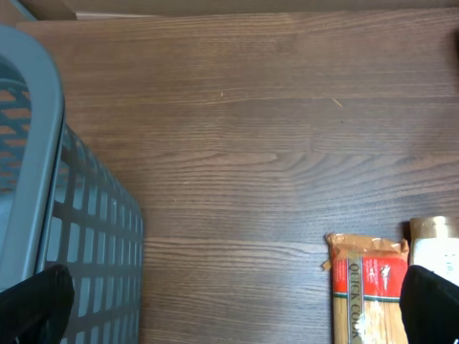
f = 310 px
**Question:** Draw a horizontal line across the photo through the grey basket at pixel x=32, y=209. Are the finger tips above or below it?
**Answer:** The finger tips appear below the grey basket at pixel x=32, y=209 in the photo.

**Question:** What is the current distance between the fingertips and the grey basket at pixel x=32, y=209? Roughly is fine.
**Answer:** The gap is 11 centimetres.

